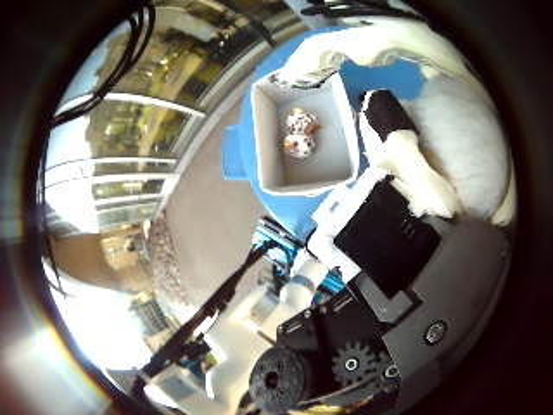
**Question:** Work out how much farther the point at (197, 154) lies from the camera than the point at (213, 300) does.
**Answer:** roughly 1.804 meters

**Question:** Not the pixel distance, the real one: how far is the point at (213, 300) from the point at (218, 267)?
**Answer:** roughly 2.365 meters

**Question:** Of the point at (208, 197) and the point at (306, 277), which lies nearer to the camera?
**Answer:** the point at (306, 277)

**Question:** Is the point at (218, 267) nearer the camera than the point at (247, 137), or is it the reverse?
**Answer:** the point at (247, 137)

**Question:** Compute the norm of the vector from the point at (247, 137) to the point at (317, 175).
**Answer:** roughly 0.341 meters

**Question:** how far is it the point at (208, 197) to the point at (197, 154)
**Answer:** roughly 0.817 meters

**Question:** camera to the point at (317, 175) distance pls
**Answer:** roughly 0.395 meters

